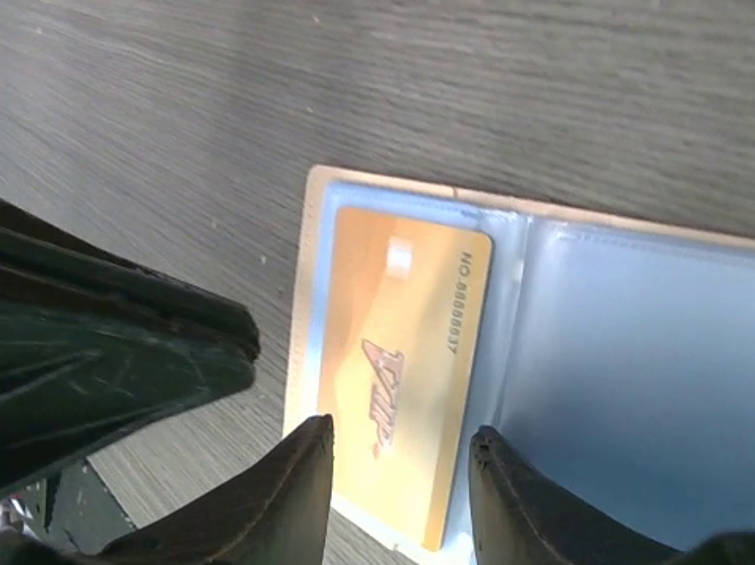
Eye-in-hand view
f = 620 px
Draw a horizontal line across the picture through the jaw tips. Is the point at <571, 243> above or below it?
Above.
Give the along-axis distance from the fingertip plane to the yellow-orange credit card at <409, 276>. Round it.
About 4 cm.
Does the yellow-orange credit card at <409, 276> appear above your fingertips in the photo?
Yes.
